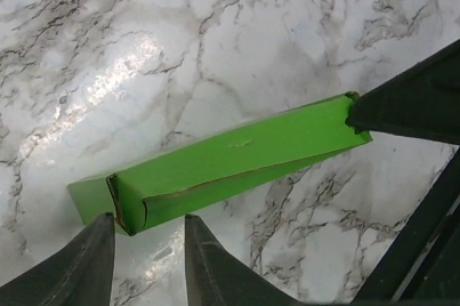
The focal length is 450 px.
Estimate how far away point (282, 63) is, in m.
0.300
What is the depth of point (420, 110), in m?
0.192
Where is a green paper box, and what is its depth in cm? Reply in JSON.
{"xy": [216, 168], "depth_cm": 17.1}
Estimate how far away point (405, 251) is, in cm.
31.4
